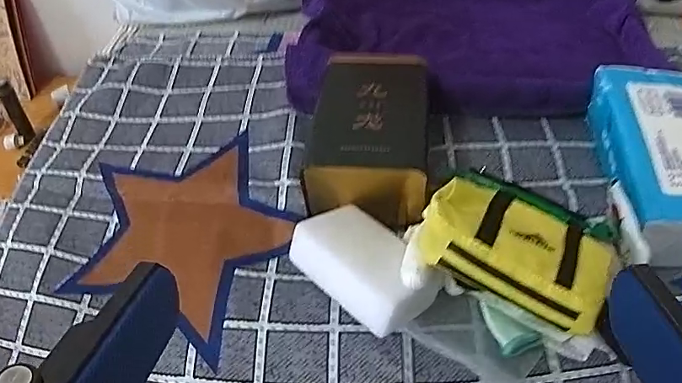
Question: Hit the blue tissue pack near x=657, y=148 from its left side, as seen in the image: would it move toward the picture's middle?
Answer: no

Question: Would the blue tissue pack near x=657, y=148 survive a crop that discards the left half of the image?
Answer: yes

